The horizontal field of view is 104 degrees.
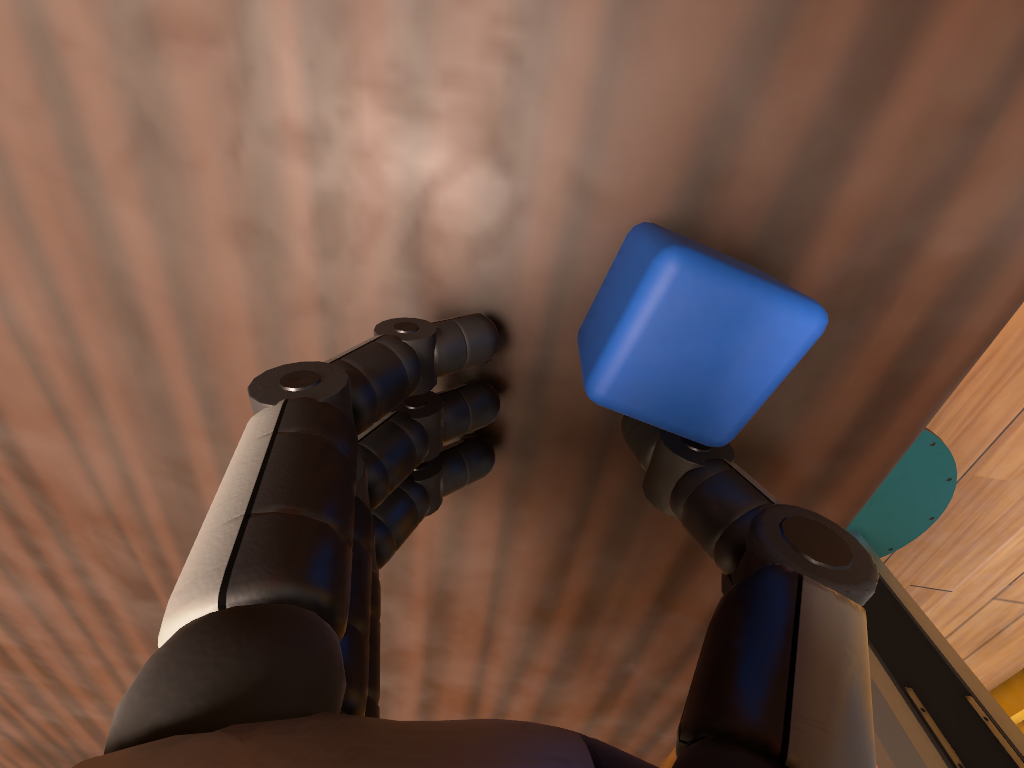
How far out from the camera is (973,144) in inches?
3.78

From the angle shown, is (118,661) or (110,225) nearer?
(110,225)

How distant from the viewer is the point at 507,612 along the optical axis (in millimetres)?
205

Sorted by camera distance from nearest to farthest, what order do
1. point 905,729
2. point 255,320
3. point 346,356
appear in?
point 346,356, point 255,320, point 905,729

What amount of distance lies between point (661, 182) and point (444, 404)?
8.5 centimetres

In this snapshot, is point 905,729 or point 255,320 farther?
point 905,729

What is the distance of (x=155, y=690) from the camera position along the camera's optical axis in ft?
0.110

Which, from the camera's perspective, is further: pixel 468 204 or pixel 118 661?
pixel 118 661

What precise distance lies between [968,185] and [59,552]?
1.301 ft

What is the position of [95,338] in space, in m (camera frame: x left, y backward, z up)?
(0.150, -0.145, 0.016)

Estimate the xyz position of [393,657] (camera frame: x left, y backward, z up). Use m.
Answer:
(0.070, -0.237, -0.161)

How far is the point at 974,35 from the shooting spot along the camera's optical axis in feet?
0.285

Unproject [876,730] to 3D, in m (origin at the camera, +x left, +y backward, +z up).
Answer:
(-0.509, -0.561, -0.483)

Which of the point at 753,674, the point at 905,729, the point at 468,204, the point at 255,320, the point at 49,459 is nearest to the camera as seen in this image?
the point at 753,674

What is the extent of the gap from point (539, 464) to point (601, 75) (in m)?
0.121

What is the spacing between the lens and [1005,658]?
1.408 metres

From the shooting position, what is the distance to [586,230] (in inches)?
4.44

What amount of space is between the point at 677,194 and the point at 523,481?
4.39 inches

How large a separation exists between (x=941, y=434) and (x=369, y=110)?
144.0 centimetres

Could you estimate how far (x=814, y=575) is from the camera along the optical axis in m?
0.074

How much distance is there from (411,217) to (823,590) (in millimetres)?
126

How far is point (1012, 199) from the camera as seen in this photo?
0.101 m

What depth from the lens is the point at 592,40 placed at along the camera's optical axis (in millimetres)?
93
